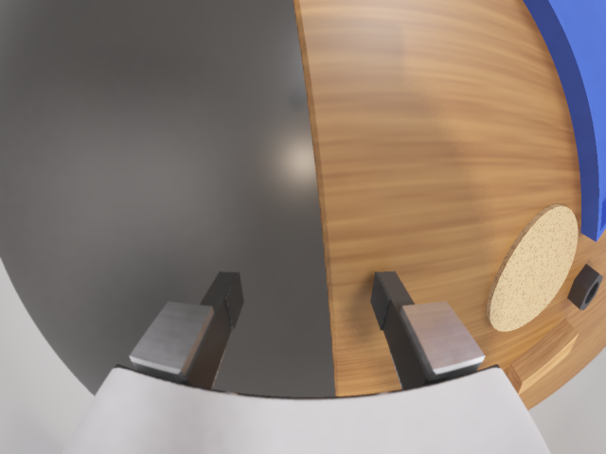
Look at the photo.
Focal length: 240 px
Who's farther from the camera here, the block at x=537, y=353 or the coaster at x=533, y=269? Answer in a sentence.
Answer:
The block is more distant.
How far does the camera sit from the spot at pixel x=420, y=372? (in cm) Tell me briefly.
Answer:
Depth: 5.3 cm.
checking depth order, the spot at pixel x=164, y=32 or the spot at pixel x=105, y=211 nearer the camera? Answer in a sentence.
Answer:
The spot at pixel x=164, y=32 is the nearer one.
